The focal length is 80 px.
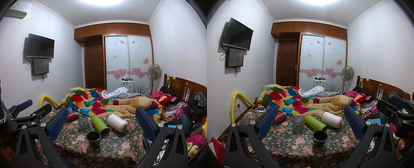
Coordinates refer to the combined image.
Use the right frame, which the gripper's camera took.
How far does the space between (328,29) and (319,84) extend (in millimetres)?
1789

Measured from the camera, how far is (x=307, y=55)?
2283mm

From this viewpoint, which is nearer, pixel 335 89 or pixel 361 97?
pixel 361 97

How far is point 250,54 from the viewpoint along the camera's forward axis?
4.128 feet

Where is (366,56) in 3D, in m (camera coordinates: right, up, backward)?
(1.241, 0.600, -1.381)

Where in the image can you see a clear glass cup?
(297, 124)

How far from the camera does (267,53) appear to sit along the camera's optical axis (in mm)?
2102

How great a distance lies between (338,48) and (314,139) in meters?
2.554

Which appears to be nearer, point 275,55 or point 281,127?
point 281,127

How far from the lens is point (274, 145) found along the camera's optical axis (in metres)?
0.293

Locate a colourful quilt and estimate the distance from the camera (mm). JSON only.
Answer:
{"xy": [297, 101], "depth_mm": 924}

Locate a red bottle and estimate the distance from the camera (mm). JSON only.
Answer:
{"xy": [280, 117], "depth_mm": 482}

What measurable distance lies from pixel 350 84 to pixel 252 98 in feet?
8.604

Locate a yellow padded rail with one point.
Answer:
[233,105]

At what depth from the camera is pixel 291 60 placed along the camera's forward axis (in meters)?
2.839

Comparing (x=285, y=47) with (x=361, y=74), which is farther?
(x=285, y=47)

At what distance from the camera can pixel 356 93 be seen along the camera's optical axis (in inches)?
54.61

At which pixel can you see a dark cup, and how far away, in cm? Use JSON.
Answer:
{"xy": [320, 137], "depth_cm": 34.3}

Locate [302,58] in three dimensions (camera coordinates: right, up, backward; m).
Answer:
(-0.249, 0.739, -2.294)

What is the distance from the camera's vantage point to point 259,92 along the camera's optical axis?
5.996 feet

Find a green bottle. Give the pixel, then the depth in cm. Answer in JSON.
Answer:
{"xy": [315, 122], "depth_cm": 45.2}

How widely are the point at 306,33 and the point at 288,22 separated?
75.7 cm

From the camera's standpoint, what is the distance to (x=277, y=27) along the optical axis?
1.966 meters
